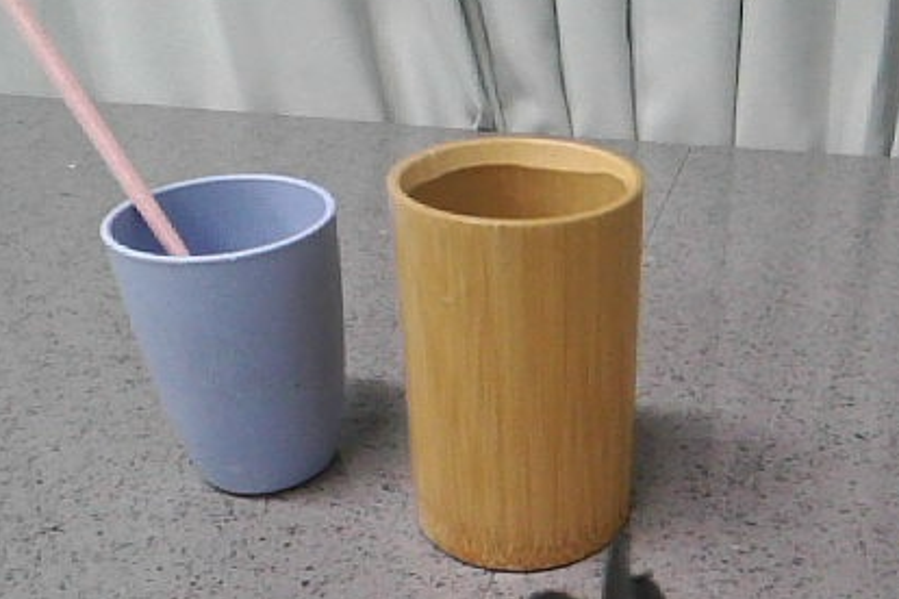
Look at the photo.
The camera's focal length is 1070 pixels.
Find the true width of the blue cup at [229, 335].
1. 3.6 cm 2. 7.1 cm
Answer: 2. 7.1 cm
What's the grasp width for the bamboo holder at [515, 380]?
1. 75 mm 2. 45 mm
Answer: 1. 75 mm
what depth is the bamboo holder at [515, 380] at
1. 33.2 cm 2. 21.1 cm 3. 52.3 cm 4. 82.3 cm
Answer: 1. 33.2 cm
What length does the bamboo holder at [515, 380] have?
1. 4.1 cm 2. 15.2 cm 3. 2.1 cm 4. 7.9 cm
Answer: 2. 15.2 cm
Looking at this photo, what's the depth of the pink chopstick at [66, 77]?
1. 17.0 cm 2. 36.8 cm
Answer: 2. 36.8 cm
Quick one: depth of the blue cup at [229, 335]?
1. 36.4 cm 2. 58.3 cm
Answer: 1. 36.4 cm
